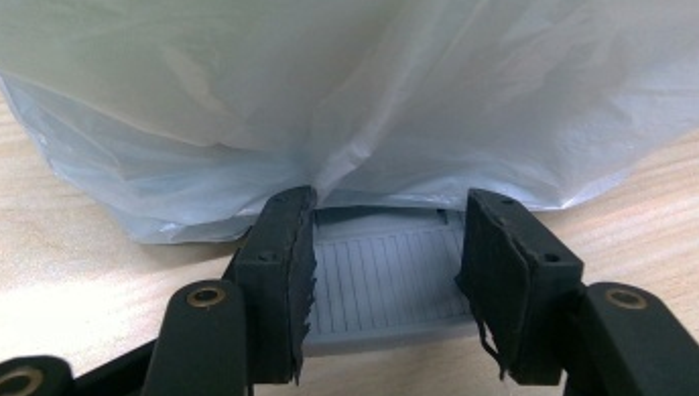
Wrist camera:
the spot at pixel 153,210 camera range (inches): 3.9
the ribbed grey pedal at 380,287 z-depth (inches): 4.0
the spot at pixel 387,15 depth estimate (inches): 2.8
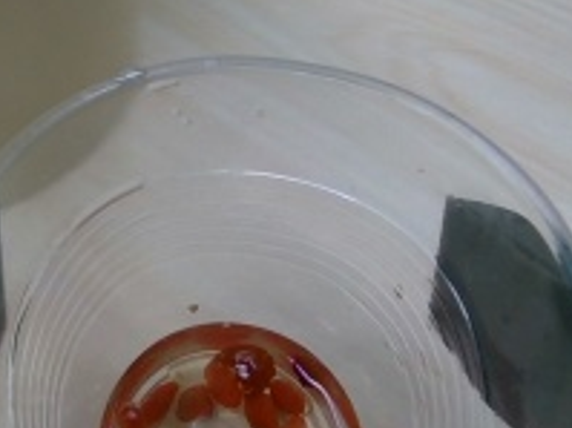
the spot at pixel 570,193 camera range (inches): 8.0
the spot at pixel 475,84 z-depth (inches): 8.8
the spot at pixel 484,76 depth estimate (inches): 8.9
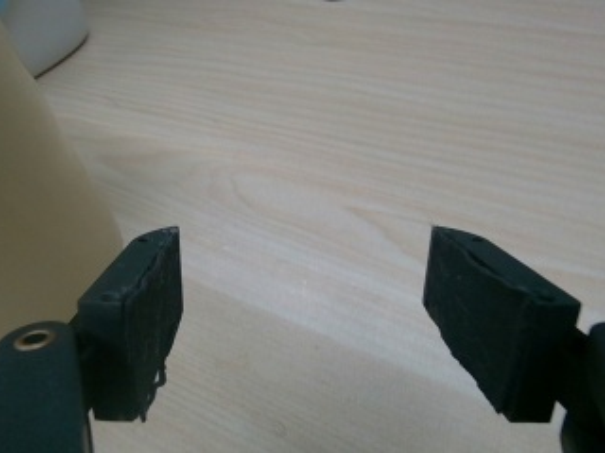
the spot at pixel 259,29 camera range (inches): 13.8
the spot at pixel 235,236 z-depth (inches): 8.1
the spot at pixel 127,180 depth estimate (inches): 9.3
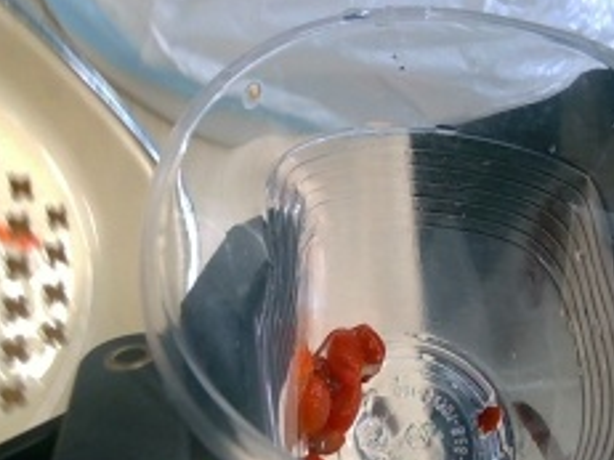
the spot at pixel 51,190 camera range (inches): 7.0
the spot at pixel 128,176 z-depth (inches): 7.0
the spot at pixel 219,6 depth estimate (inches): 9.6
